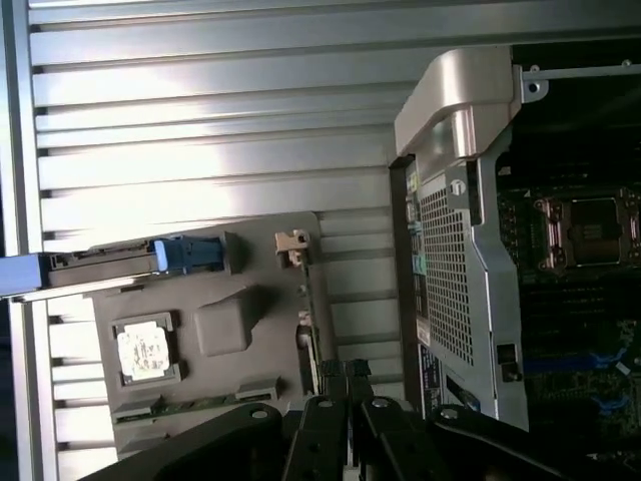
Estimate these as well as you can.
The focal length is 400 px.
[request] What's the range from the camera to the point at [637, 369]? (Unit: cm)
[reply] 35.8 cm
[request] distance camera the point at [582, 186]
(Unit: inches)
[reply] 14.1 in
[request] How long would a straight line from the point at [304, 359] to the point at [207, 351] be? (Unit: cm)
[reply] 8.7 cm
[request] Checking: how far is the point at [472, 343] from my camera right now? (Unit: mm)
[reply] 229 mm
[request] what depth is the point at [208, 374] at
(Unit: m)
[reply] 0.361 m
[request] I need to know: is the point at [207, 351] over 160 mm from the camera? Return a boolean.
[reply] true
